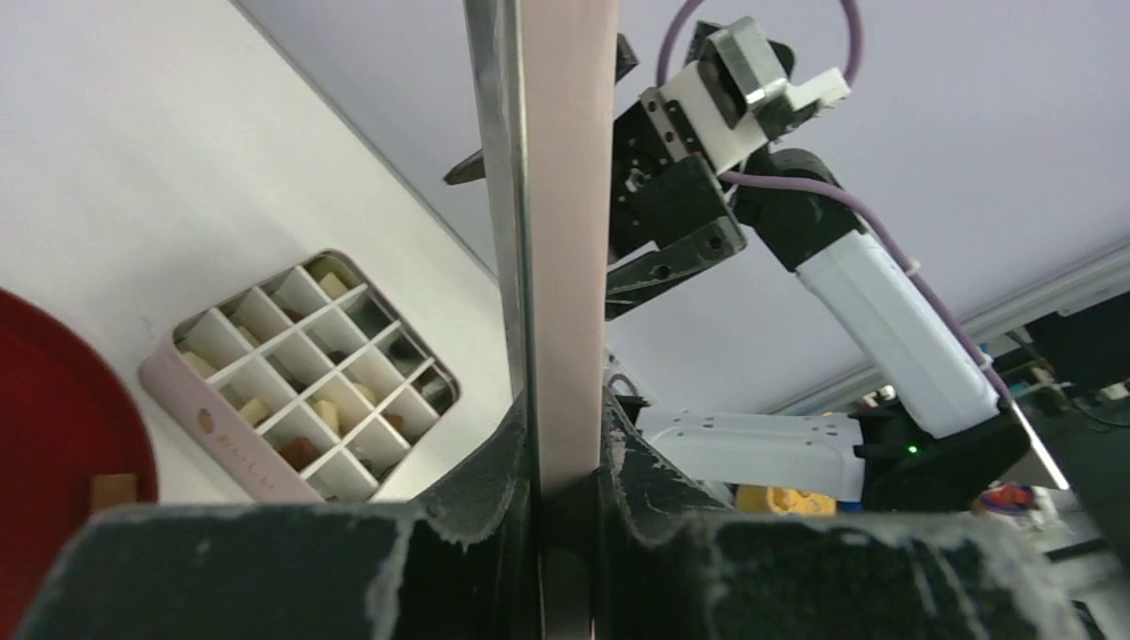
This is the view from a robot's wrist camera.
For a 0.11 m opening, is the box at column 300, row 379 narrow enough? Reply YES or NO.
NO.
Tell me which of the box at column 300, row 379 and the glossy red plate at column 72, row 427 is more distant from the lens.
box
